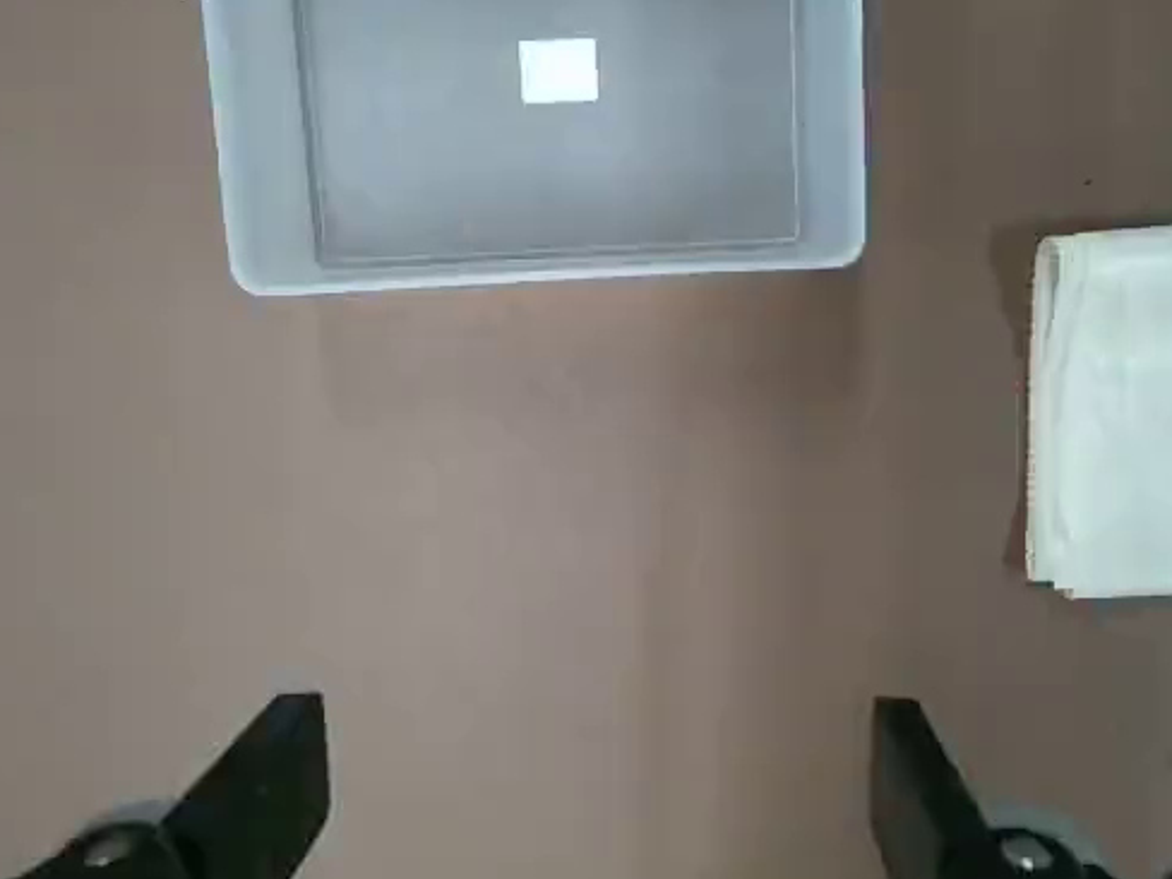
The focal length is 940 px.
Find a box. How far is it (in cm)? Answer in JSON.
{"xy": [534, 250], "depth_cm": 57.2}
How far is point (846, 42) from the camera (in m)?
0.47
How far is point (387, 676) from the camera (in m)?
0.60
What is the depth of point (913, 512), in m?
0.60
